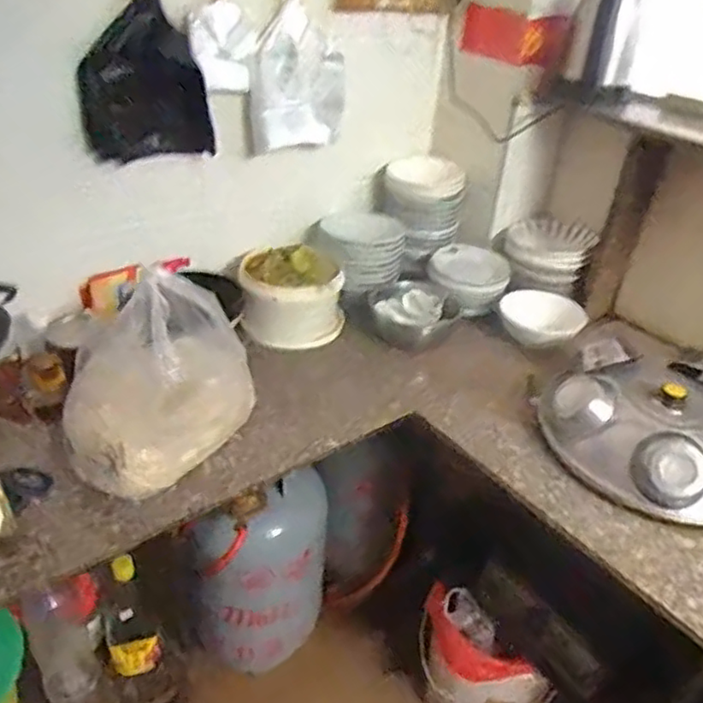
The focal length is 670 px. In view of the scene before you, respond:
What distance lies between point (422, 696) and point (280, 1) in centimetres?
143.5

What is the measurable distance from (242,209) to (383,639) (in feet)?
3.388

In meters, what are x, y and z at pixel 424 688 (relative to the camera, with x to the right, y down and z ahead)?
(0.159, 0.733, 1.456)

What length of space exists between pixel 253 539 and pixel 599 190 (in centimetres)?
102.9

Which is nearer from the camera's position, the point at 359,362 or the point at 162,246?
the point at 359,362

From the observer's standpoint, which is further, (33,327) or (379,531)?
(379,531)

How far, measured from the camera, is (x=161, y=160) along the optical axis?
48.09 inches

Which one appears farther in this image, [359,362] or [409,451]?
[409,451]

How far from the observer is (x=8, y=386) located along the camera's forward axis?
109.9 centimetres

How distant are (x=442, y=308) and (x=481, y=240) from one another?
202 millimetres

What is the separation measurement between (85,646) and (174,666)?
16.0cm

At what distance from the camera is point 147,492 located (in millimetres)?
977

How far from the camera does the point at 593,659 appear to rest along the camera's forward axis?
1322 mm

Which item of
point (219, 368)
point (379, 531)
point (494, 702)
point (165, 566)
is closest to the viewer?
point (219, 368)

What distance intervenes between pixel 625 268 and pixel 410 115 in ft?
1.903

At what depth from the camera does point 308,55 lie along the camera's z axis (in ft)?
3.795

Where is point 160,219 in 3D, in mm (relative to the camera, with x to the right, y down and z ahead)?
(-399, -276, 1393)

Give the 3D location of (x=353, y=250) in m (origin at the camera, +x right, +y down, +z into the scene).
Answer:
(0.004, -0.198, 1.304)

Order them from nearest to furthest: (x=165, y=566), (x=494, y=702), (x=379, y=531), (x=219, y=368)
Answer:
(x=219, y=368), (x=165, y=566), (x=494, y=702), (x=379, y=531)

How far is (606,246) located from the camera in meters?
1.415

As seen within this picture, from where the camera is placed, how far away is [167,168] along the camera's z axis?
4.111ft

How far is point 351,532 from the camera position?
159.7 cm

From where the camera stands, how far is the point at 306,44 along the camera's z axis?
1.147 meters
